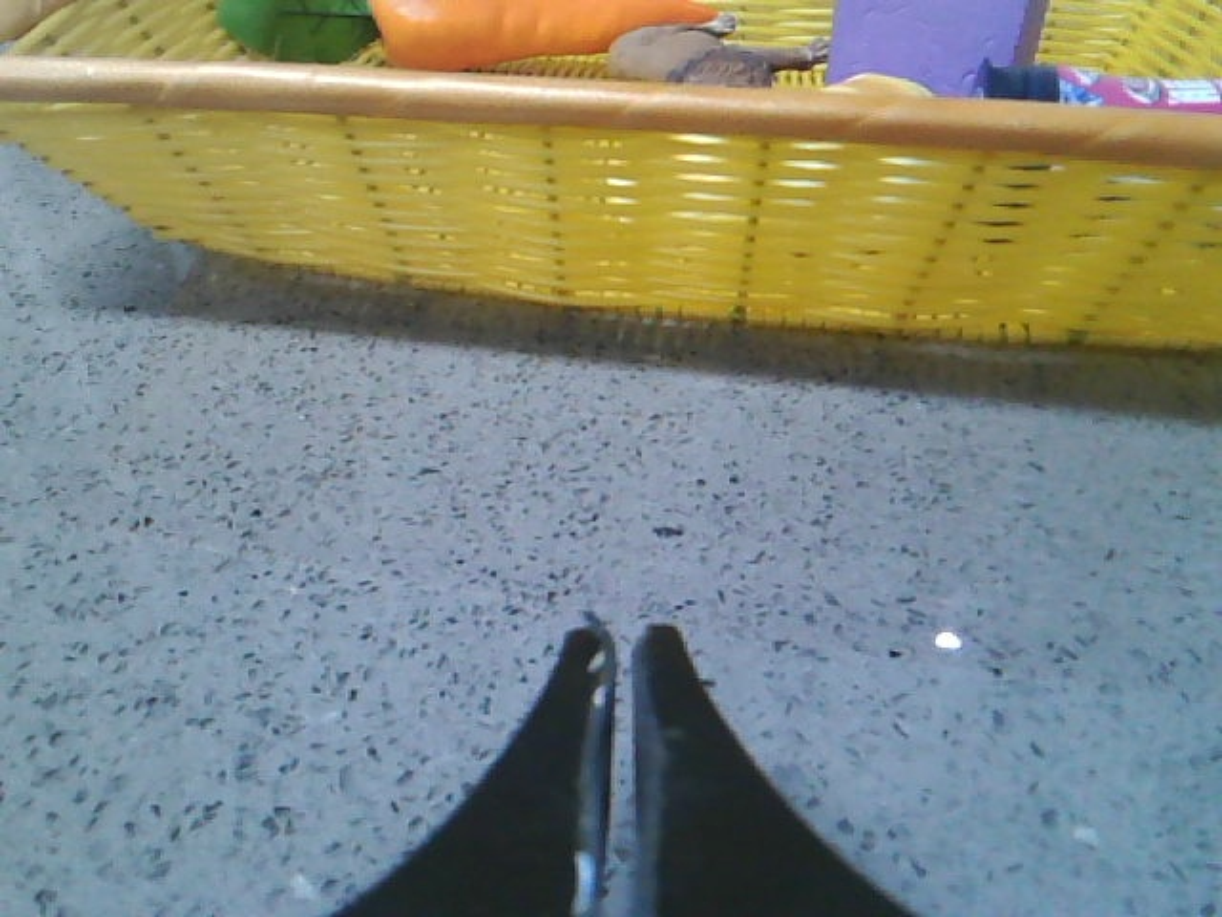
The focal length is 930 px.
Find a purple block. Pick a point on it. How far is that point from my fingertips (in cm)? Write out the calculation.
Where the fingertips would meet: at (624, 692), depth ≈ 11.7 cm
Purple block: at (930, 42), depth ≈ 31.0 cm
Ahead = object depth - fingertip depth = 31.0 - 11.7 = 19.3 cm
Right of the fingertips ≈ 10.2 cm
Down from the fingertips ≈ -16.2 cm
Straight-line distance = sqrt(ahead^2 + right^2 + down^2) = sqrt(19.3^2 + 10.2^2 + (-16.2)^2) = 27.2 cm
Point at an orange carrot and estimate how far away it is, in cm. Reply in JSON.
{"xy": [426, 33], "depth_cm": 37.4}
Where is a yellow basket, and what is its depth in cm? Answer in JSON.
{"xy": [795, 205], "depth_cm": 20.3}
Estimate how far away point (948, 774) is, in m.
0.15
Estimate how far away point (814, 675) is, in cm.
16.7
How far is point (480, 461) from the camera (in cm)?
21.0
